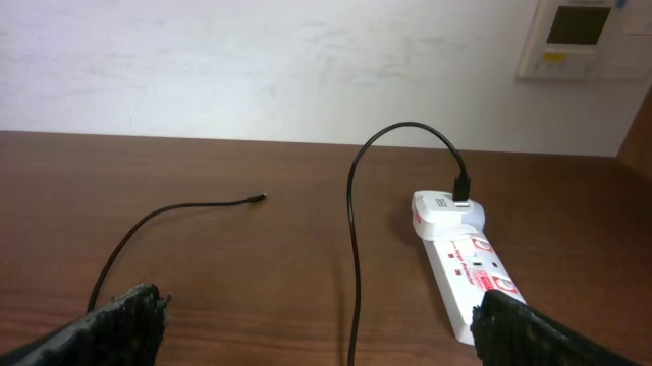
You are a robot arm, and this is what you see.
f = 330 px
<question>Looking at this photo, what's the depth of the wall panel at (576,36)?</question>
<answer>~51.2cm.</answer>
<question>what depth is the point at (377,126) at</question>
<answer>~60.8cm.</answer>
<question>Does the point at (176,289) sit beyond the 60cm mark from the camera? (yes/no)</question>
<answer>No.</answer>
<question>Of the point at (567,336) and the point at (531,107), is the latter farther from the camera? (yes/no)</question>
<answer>Yes.</answer>
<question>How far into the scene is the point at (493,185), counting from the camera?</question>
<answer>~51.5cm.</answer>
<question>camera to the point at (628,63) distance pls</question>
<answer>~53.8cm.</answer>
